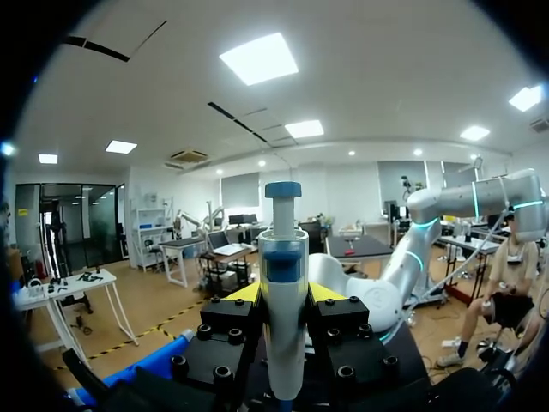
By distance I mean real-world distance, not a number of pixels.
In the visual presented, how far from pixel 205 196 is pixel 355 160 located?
490.7 cm

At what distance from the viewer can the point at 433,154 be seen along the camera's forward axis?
3463 mm

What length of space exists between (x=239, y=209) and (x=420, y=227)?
5.800 metres

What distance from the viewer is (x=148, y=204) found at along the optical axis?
12.276 ft

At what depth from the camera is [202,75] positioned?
1.341 metres

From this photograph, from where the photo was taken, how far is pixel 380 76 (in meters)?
1.378

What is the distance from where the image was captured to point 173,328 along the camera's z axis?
146.7 cm

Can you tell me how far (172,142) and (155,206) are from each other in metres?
2.035

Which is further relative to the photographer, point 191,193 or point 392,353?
point 191,193

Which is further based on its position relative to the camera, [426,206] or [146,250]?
[146,250]

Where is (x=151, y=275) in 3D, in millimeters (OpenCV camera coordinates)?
(-2805, 1308, 2978)

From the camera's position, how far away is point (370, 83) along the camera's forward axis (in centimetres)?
155.0

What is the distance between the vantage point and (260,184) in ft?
18.692

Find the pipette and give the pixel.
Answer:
[283,258]

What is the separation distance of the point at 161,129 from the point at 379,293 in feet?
10.671

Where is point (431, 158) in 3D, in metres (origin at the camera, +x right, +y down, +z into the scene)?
(4.305, -1.628, 3.773)

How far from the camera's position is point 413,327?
119.7 centimetres

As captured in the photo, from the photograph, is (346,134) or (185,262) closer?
(346,134)
